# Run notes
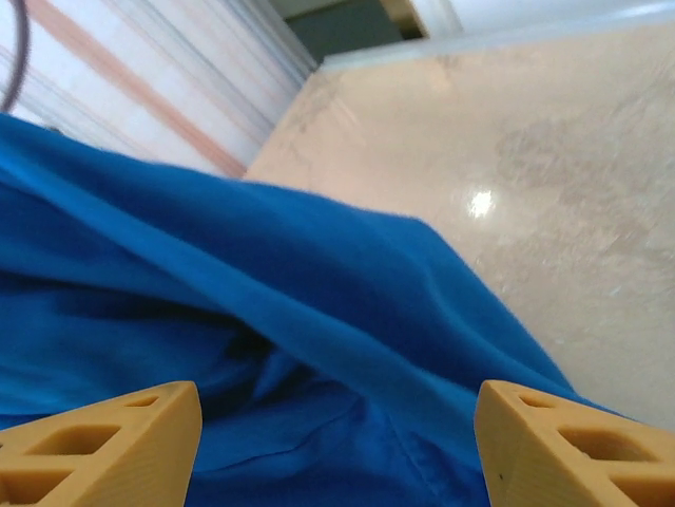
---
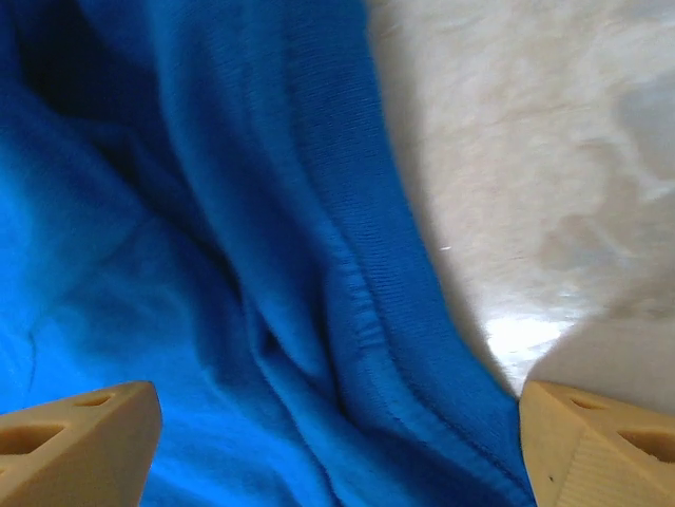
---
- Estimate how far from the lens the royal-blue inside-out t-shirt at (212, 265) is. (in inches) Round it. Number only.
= 4
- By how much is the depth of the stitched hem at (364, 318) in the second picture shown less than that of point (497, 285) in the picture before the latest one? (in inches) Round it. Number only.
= 10
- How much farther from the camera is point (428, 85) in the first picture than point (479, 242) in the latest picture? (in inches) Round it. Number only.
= 18
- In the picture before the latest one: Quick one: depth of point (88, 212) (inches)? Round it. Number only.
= 4
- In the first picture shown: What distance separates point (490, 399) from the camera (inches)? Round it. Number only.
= 3
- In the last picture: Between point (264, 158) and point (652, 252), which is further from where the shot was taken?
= point (264, 158)
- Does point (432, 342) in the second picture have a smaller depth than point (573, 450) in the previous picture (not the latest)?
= no
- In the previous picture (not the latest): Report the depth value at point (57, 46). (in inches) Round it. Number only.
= 23
